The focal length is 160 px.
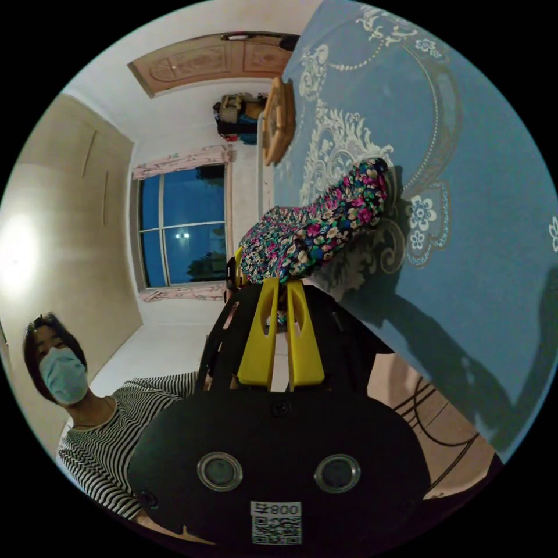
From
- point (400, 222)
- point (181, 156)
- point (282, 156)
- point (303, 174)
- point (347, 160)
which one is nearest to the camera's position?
point (400, 222)

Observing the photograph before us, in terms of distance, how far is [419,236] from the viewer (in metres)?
0.175

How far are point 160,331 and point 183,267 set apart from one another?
2227 mm

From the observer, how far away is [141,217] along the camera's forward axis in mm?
3906

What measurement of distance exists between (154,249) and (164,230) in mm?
733

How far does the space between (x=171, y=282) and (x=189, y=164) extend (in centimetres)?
371.7

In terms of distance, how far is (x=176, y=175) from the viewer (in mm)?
3669

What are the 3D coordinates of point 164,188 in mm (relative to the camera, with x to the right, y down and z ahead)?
(-3608, -2943, 3753)

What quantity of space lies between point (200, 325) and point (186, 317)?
1.786 feet

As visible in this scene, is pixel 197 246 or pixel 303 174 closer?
pixel 303 174

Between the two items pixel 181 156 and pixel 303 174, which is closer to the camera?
pixel 303 174

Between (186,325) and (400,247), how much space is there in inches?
226.84

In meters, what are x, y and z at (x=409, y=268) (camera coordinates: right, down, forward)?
(0.189, -0.023, 0.198)

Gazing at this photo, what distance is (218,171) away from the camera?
12.443 feet

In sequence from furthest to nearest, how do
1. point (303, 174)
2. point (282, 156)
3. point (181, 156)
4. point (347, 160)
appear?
1. point (181, 156)
2. point (282, 156)
3. point (303, 174)
4. point (347, 160)

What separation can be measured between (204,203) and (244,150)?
6.198 ft

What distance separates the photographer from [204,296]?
15.331 feet

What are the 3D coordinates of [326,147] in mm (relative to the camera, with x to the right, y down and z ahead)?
(148, -448, 413)

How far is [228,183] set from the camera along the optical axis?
12.343 feet

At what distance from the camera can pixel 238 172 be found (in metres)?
3.684

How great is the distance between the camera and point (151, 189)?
12.043 ft

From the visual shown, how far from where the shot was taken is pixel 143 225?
157.63 inches

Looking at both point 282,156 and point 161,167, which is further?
point 161,167
